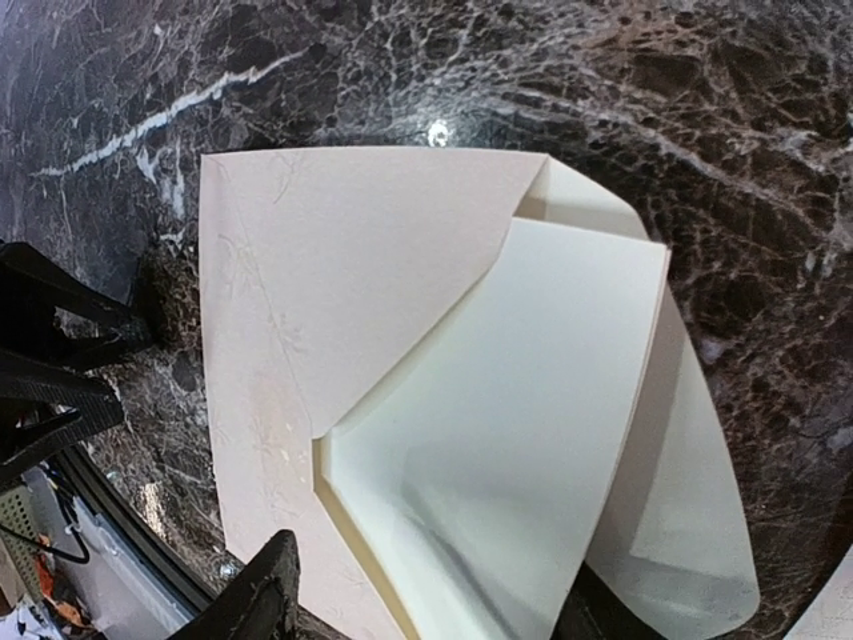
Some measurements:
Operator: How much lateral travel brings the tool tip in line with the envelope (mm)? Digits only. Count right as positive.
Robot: 9
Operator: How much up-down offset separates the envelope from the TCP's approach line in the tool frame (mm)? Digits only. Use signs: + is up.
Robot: 34
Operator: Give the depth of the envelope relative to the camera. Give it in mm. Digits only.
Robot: 93
